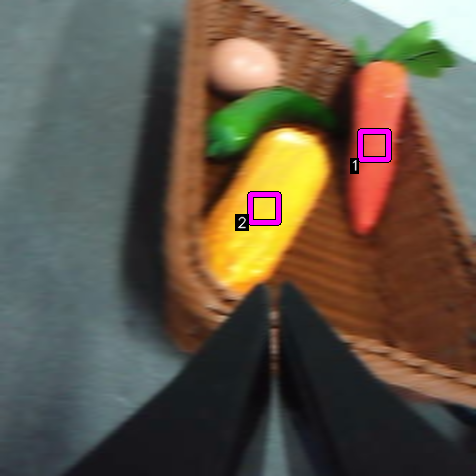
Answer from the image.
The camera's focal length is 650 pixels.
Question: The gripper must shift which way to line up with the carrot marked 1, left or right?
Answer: right

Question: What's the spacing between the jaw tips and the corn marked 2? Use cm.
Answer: 20.3 centimetres

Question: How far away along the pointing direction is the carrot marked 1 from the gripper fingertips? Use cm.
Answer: 31.9 centimetres

